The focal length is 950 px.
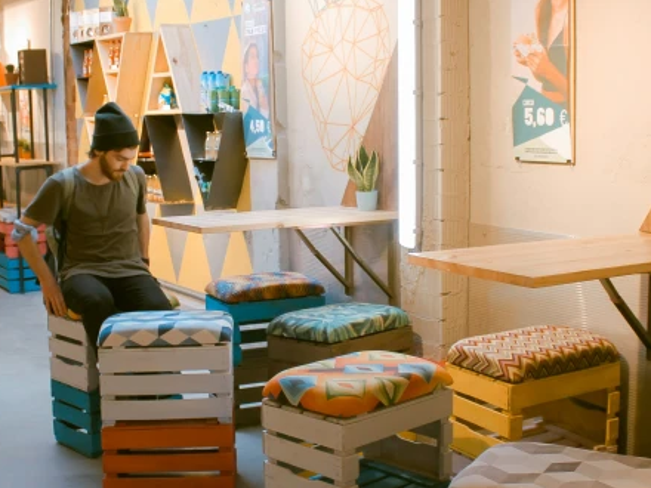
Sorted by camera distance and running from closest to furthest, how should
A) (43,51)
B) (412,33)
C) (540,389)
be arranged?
1. (540,389)
2. (412,33)
3. (43,51)

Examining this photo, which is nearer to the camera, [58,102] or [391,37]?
[391,37]

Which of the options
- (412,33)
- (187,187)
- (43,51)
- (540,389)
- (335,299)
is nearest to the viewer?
(540,389)

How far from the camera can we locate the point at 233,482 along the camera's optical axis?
3584 millimetres

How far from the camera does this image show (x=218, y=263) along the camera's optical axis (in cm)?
655

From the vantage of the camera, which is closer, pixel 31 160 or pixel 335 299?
pixel 335 299

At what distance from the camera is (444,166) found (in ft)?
14.1

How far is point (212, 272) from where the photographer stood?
6.64 m

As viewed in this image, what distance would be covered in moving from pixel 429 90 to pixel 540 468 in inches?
88.8

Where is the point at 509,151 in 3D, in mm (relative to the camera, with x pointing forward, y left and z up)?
(4197, -811, 408)

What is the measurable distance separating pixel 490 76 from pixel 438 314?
1.12 metres

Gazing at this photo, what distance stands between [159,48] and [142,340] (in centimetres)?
364

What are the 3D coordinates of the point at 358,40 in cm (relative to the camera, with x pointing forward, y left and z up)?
(494, -17, 106)

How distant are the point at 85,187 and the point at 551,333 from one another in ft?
6.94

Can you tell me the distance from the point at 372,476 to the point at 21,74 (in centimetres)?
655

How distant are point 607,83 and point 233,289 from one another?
192cm

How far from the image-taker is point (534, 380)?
11.3 feet

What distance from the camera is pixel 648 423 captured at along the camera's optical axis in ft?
12.3

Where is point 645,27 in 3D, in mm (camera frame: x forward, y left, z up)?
(3535, -1192, 807)

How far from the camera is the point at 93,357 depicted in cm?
402

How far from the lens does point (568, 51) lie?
12.6 feet

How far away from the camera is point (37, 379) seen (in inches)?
212

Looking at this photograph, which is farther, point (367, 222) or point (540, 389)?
point (367, 222)
